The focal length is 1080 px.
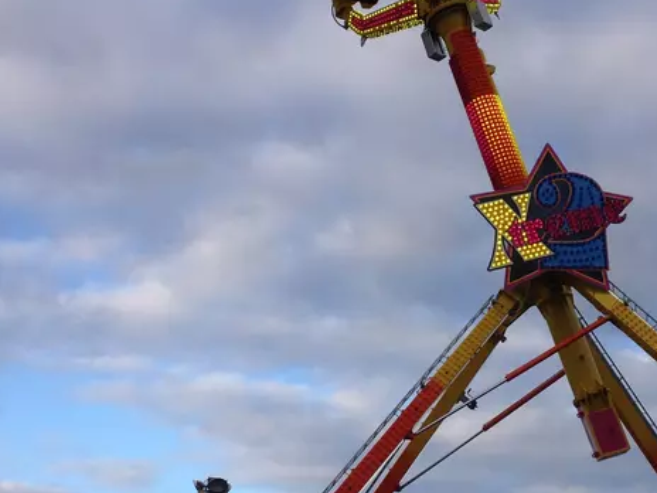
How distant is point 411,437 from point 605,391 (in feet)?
19.7

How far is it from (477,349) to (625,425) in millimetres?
5121

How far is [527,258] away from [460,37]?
308 inches

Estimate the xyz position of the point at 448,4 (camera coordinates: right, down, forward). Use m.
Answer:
(3.87, -7.79, 34.60)

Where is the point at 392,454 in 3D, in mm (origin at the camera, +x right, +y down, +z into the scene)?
(1785, 5672, 29595)

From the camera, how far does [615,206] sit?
102ft

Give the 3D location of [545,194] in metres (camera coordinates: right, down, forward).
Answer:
(6.42, -1.53, 31.48)

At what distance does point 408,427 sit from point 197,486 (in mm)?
41254

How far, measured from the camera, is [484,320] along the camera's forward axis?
31.6 meters

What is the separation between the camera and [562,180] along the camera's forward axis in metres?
31.3

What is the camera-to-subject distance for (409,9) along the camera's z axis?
35.3 meters

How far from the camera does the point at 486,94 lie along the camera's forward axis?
33720 millimetres

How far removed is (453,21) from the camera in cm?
3450

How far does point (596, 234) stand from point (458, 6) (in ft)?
29.5

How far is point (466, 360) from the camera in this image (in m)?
30.9

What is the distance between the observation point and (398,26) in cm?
3535

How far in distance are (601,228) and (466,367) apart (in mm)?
5595

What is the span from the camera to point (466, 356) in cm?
3088
